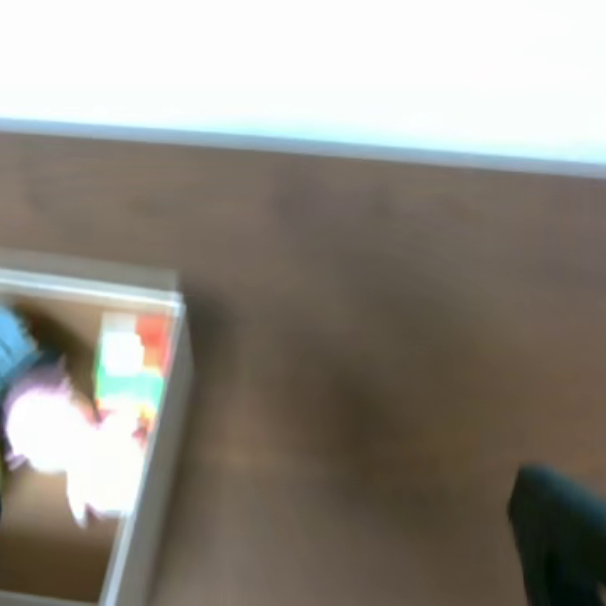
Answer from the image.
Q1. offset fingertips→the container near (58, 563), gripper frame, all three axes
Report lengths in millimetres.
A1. 122 millimeters left, 222 millimeters down and 171 millimeters forward.

